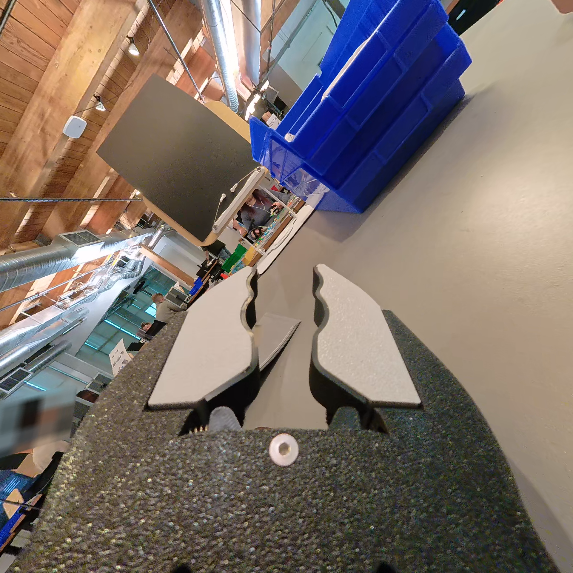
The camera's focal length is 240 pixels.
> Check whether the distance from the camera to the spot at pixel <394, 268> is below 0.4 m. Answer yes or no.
yes
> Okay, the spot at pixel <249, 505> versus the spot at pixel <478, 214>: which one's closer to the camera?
the spot at pixel <249, 505>
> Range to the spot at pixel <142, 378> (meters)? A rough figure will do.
0.07 m
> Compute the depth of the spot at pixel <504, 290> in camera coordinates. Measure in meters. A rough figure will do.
0.12 m
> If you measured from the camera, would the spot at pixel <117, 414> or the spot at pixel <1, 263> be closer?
the spot at pixel <117, 414>
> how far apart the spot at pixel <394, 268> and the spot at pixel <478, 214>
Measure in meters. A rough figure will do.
0.06 m
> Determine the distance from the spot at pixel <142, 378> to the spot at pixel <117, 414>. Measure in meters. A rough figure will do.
0.01 m
